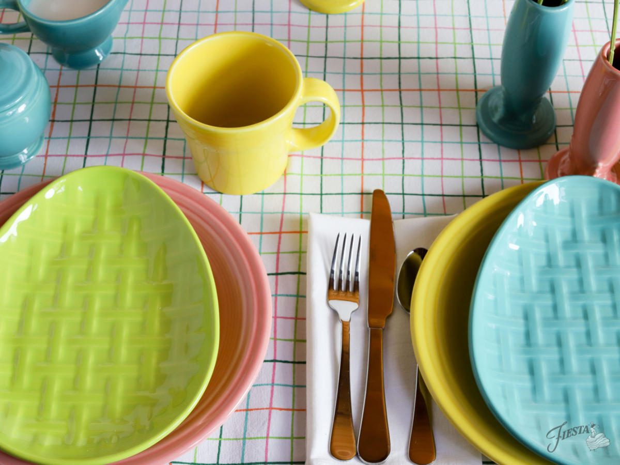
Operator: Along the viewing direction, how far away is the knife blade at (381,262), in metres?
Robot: approximately 0.475 metres
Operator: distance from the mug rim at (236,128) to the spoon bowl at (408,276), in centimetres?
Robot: approximately 15.1 centimetres
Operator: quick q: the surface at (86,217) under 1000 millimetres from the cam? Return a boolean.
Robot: true
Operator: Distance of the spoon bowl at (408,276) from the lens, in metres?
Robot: approximately 0.470 metres
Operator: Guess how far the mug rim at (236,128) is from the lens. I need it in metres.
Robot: approximately 0.439 metres
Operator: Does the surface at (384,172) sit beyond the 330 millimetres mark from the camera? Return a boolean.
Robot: true
